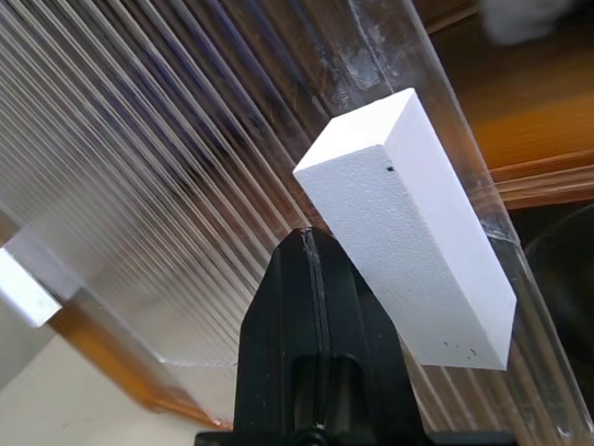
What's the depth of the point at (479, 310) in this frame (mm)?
83 mm

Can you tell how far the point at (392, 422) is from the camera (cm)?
6.6 cm

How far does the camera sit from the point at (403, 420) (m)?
0.066 m

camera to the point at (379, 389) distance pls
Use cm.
6.8 cm

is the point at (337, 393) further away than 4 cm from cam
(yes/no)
yes

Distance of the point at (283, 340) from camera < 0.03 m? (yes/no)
no

